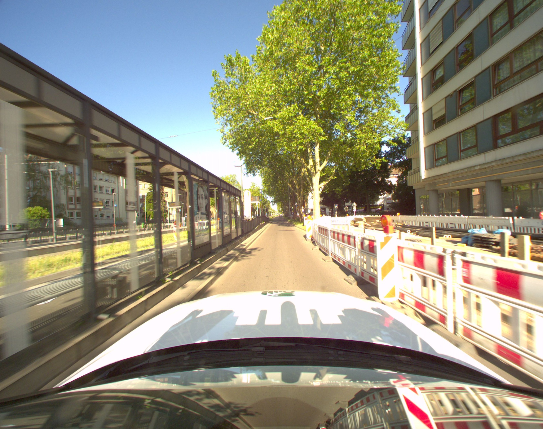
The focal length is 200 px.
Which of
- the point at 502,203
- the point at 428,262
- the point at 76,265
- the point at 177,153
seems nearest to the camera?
the point at 428,262

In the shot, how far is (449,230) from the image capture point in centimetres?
1175

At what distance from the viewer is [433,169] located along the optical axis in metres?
15.4

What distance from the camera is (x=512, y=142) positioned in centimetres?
1027

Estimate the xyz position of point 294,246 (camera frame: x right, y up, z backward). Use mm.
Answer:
(905, -1560, -9557)

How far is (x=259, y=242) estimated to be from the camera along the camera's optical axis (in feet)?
37.9

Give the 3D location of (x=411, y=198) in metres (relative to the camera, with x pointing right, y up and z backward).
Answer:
(23.78, 2.64, -35.60)

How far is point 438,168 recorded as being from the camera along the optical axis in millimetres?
14965

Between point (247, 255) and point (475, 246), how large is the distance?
9.64 metres

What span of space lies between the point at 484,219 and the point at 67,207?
62.7 m

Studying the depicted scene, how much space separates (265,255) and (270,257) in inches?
19.1

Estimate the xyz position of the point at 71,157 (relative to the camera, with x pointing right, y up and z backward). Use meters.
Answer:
(-4.05, 1.10, -4.04)

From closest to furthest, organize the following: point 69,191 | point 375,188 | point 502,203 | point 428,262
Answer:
point 428,262
point 502,203
point 375,188
point 69,191

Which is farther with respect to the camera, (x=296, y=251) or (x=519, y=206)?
(x=519, y=206)

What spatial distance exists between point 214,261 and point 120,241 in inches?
175

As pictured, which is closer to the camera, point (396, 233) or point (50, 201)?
point (396, 233)

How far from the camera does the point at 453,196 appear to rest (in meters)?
17.2

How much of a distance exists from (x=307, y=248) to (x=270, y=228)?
14.4m

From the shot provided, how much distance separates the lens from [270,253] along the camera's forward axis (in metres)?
7.92

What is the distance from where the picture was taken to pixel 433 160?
50.8ft

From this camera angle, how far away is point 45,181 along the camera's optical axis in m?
41.2

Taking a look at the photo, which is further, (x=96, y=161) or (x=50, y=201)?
(x=50, y=201)

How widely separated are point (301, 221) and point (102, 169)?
24.4m
